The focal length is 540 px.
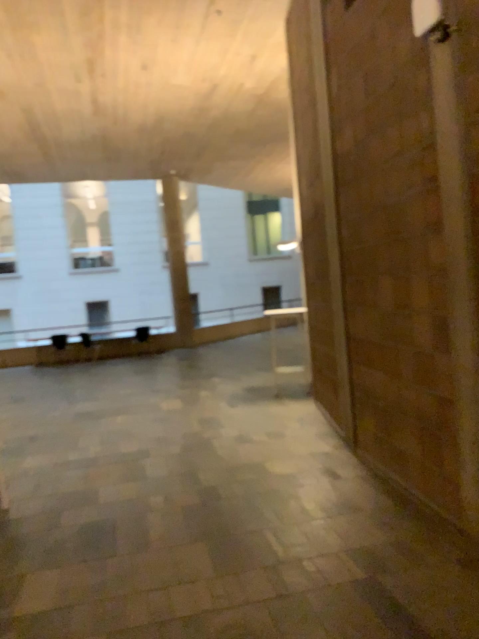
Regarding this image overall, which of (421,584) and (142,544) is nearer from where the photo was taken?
(421,584)

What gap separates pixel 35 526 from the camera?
3.73 m

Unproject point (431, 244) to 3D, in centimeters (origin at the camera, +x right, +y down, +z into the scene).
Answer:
(111, -43, 314)

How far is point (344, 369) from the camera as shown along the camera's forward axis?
487 centimetres

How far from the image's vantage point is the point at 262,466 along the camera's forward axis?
4.57 metres

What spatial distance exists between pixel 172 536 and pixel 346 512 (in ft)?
3.81

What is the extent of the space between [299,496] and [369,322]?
1424 mm

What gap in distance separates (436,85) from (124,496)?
11.5ft

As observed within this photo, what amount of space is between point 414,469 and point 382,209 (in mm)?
1793

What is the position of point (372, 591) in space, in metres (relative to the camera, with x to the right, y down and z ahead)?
(0.65, 1.36, 2.68)

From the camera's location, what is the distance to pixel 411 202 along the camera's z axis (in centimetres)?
333

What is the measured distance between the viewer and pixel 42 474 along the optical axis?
476 cm

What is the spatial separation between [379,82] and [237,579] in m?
3.22

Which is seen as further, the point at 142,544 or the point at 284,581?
the point at 142,544

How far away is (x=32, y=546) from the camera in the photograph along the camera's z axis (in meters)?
3.45

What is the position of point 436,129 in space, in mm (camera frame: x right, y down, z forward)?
(1074, -1028, 2945)

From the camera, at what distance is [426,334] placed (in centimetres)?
332

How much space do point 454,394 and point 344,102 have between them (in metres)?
2.50

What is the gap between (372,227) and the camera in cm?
398

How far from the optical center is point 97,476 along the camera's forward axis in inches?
182

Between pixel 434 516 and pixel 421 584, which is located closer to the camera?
pixel 421 584
